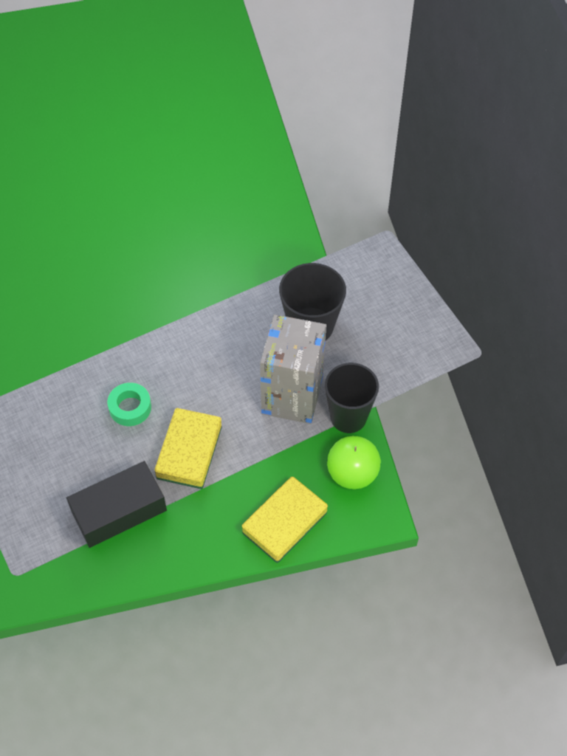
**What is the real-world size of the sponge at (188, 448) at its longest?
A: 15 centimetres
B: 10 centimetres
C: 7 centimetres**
B

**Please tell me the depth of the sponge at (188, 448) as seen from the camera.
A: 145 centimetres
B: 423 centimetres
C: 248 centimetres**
A

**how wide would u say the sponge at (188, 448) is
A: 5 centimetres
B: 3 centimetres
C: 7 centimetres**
C

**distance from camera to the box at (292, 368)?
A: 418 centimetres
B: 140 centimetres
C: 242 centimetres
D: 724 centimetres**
B

